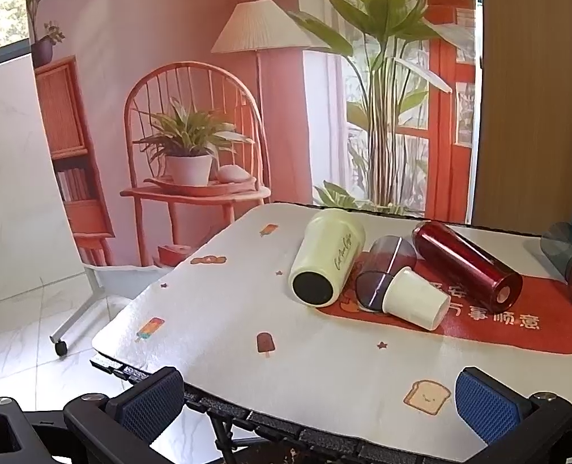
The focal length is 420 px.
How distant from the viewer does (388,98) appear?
34.09 inches

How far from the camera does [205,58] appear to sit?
36.56 inches

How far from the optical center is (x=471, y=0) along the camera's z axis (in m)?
0.720

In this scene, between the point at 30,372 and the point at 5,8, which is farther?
the point at 5,8

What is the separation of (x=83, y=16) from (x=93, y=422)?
3.874 feet

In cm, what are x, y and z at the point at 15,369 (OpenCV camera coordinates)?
(-93.7, 43.8, 117.5)

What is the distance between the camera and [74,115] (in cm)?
108.5

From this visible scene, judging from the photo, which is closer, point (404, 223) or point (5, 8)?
point (404, 223)

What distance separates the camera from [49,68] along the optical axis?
1.030 m

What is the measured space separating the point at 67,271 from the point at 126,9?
1198 millimetres

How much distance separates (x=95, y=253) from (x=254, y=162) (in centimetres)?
65.5

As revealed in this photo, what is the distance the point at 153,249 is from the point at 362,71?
2.556 feet

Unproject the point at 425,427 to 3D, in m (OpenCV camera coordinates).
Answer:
(0.128, 0.182, 0.350)

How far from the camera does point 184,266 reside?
665 mm

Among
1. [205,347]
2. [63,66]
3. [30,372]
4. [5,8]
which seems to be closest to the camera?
[205,347]

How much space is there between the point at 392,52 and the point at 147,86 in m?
0.599

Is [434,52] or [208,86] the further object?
[208,86]

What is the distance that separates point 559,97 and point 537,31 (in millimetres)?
133

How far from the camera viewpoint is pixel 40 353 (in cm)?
124.8

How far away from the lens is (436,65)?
80.5cm

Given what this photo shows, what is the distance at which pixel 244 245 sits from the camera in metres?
0.716

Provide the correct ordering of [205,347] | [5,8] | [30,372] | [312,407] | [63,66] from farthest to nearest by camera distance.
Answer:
[5,8], [30,372], [63,66], [205,347], [312,407]

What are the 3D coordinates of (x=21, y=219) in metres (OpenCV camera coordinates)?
(-1.112, -0.077, 1.523)
